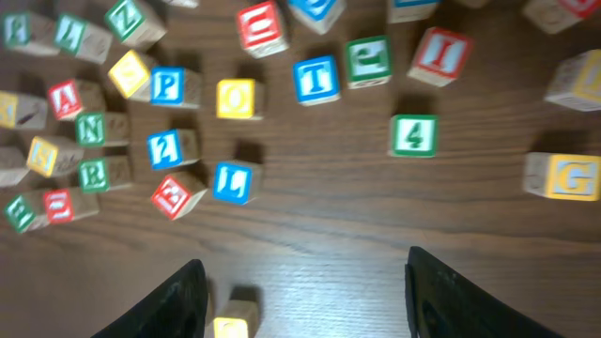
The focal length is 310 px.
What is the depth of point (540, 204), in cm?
23.5
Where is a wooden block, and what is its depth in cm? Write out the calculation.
Location: (54, 158)
Edges: (55, 136), (55, 176)
Span in pixels = 176 - 136 = 40 px
Actual span: about 4.0 cm
Distance = focal length * actual span / span in pixels = 310 * 4.0 / 40 = 31.0 cm
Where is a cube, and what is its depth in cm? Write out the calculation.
Location: (414, 128)
Edges: (390, 135), (436, 136)
Span in pixels = sqrt((436 - 390)^2 + (136 - 135)^2) = 46 px
Actual span: about 3.2 cm
Distance = focal length * actual span / span in pixels = 310 * 3.2 / 46 = 21.6 cm
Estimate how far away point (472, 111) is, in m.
0.239
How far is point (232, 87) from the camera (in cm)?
24.4
